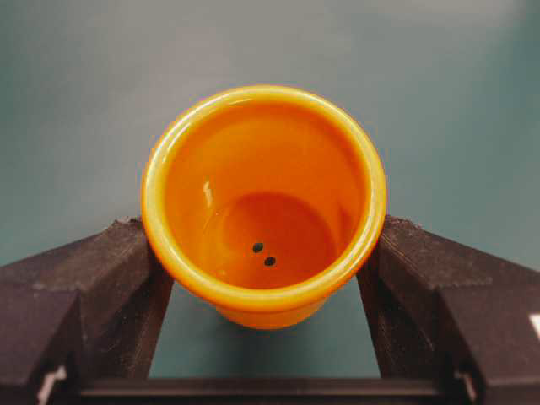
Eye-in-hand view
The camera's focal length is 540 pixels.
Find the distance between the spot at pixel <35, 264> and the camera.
94 mm.
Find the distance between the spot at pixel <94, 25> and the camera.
230 mm.
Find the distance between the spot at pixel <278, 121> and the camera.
141 mm.
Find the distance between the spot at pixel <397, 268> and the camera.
103 mm.
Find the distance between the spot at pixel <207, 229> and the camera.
158 mm.
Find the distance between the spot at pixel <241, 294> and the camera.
109 mm.
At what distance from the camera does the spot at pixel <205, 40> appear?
223 mm.
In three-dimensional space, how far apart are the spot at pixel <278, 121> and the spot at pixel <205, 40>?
98 mm.
